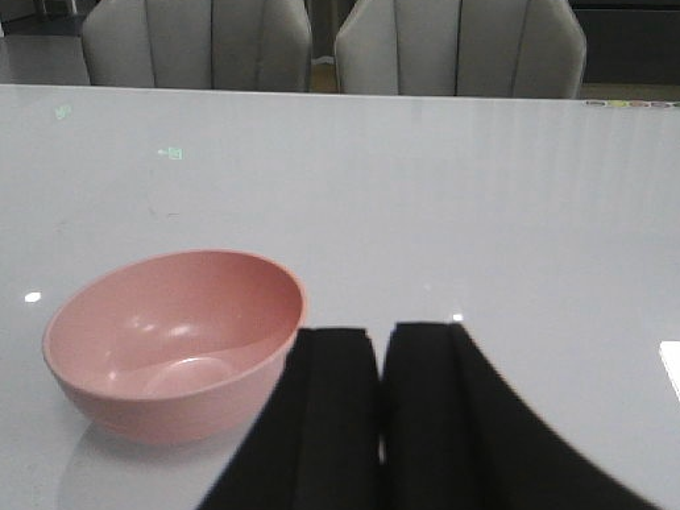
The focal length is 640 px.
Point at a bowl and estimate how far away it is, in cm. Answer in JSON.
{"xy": [168, 349], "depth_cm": 37.5}
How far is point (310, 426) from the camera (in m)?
0.083
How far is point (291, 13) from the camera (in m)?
1.218
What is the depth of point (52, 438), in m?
0.340
